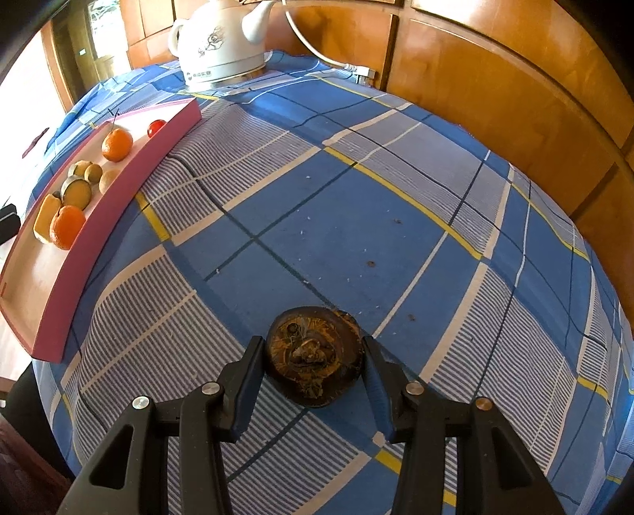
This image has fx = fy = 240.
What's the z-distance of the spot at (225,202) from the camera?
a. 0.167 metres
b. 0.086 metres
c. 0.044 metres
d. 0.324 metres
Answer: a. 0.167 metres
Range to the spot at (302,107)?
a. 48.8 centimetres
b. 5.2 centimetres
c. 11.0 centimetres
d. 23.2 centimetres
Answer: d. 23.2 centimetres
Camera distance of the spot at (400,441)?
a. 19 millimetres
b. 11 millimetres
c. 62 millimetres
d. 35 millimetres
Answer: c. 62 millimetres
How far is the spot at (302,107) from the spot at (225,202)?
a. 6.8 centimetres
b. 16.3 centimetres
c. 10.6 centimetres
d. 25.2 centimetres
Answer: b. 16.3 centimetres
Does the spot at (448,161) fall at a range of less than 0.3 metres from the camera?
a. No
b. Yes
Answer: b. Yes
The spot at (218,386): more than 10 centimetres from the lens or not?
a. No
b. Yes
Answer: a. No
